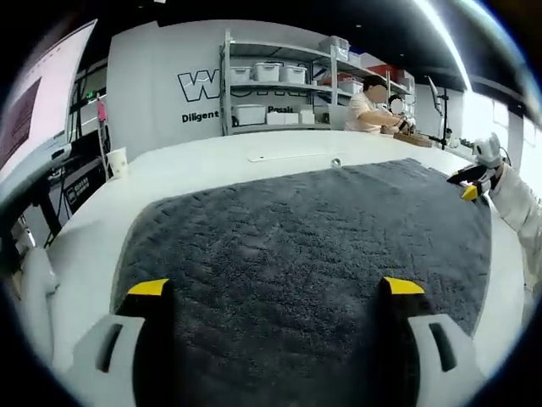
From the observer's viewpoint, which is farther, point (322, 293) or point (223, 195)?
point (223, 195)

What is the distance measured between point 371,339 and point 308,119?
9.022ft

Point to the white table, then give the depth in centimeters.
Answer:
(203,165), 38.9 centimeters

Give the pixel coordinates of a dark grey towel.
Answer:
[305,246]

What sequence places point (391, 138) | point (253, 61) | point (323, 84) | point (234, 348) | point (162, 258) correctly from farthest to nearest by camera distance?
point (323, 84) → point (253, 61) → point (391, 138) → point (162, 258) → point (234, 348)

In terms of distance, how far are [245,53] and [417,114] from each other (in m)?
4.646

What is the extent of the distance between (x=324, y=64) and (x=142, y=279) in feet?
11.118

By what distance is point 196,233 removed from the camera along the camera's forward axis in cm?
16.5

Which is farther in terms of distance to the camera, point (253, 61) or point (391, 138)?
point (253, 61)

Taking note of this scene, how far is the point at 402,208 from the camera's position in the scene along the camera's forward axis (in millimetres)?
200

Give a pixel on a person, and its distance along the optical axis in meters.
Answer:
(369,108), 1.260 meters

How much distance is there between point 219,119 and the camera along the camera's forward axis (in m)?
2.280

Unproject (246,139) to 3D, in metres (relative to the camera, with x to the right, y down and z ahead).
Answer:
(-0.122, -0.273, 0.724)

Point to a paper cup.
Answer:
[118, 158]

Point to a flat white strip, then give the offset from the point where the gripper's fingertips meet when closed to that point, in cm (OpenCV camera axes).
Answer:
(269, 158), offset (-0.9, -15.8, 28.9)

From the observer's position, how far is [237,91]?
219.1cm

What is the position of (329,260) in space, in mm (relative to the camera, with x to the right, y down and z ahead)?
(43, 45, 133)

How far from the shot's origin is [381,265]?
0.122 m

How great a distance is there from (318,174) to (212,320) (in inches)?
10.81

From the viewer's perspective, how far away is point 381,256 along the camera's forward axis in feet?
0.430

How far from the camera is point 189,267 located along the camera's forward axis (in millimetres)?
125

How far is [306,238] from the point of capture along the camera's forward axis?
0.158 meters
